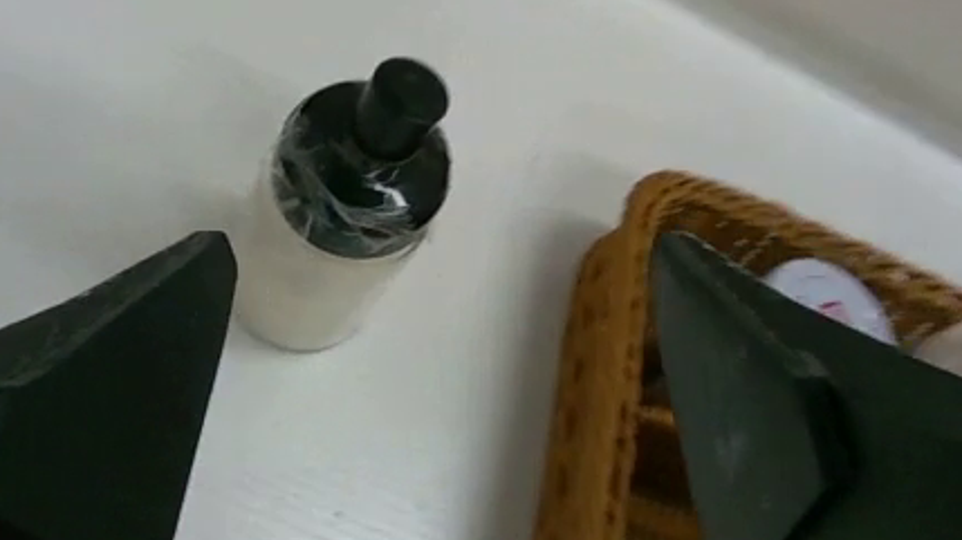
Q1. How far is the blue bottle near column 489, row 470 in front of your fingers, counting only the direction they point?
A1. This photo doesn't show any blue bottle.

